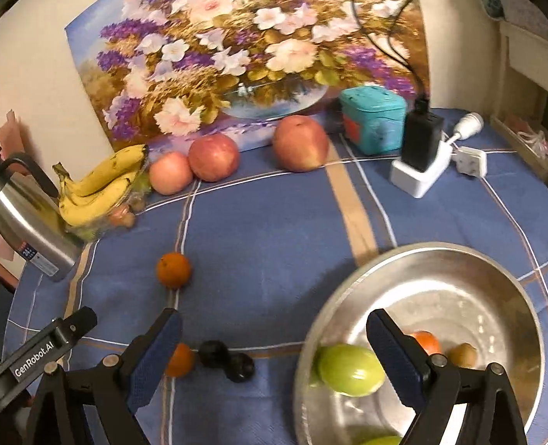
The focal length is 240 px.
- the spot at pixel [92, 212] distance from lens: 29.5 cm.
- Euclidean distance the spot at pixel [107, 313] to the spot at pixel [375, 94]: 46.0 cm.
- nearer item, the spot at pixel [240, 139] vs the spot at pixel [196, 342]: The spot at pixel [196, 342].
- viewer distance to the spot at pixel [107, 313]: 23.7 cm.
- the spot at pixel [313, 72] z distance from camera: 30.5 cm.
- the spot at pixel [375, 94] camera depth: 26.9 cm.
